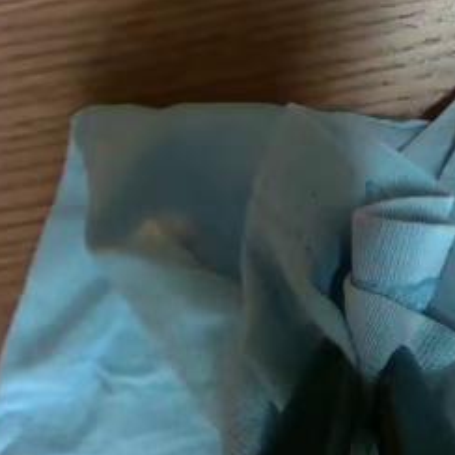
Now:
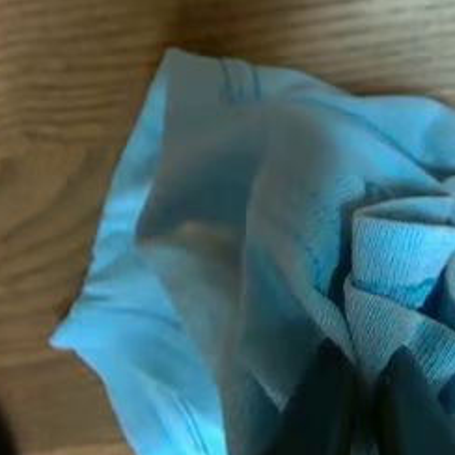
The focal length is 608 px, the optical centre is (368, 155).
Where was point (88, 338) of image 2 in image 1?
out of view
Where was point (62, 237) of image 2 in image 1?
out of view
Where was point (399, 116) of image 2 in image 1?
hidden
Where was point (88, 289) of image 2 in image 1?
out of view
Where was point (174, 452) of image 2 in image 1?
out of view
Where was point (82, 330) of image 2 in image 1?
out of view
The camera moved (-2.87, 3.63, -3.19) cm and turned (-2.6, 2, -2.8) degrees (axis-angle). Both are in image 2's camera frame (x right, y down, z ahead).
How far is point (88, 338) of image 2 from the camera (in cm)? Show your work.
Same point in image 1: out of view, so can't triangulate
Estimated depth: about 22.3 cm
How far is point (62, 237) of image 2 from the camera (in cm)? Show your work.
Same point in image 1: out of view, so can't triangulate
Estimated depth: about 21.5 cm
